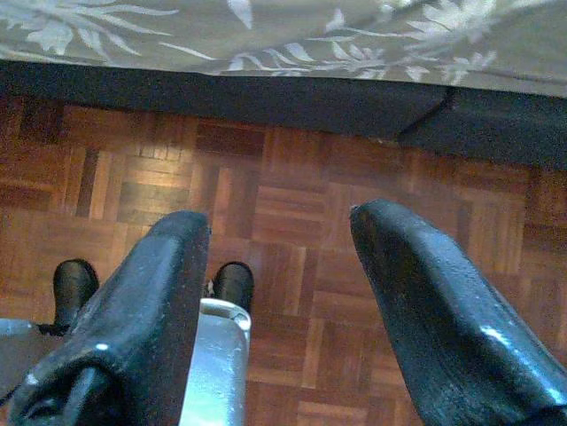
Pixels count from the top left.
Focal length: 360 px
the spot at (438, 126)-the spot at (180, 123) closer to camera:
The spot at (438, 126).
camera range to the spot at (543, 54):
32 centimeters.
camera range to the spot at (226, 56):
36 centimeters.
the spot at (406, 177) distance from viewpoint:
68 centimeters.
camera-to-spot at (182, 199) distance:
66 centimeters.
